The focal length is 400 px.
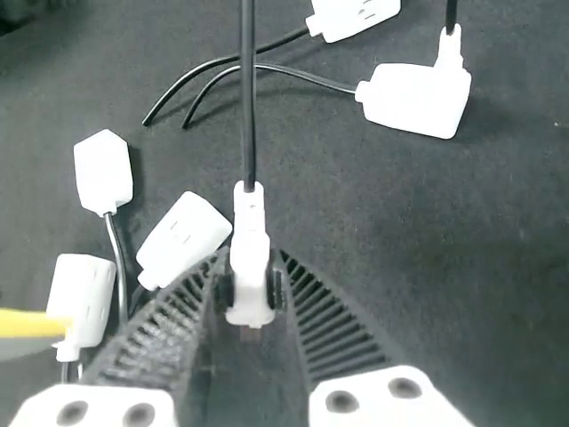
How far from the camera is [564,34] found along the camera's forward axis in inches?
7.73

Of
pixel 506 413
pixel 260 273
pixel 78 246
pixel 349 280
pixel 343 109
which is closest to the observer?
pixel 260 273

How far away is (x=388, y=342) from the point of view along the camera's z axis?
0.09 m

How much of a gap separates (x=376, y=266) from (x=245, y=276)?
3.49 inches

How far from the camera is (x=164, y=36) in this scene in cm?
30.1

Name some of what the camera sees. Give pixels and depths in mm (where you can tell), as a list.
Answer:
- socket [184, 236]: 209 mm
- white plug [251, 227]

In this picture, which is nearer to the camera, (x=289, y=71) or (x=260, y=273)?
(x=260, y=273)

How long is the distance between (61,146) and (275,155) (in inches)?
6.88

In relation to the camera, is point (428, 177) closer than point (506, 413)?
No

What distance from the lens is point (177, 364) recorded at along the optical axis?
0.08 m

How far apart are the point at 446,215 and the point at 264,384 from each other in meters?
0.12

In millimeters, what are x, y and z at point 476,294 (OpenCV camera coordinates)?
(83, 36, 171)

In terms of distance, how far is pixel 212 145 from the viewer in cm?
24.9

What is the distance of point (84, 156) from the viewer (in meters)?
0.26

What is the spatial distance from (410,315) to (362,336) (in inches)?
3.78

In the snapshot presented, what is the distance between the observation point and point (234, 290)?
0.400 ft

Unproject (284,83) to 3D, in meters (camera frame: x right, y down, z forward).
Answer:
(0.003, -0.076, 0.246)

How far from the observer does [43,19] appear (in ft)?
1.19
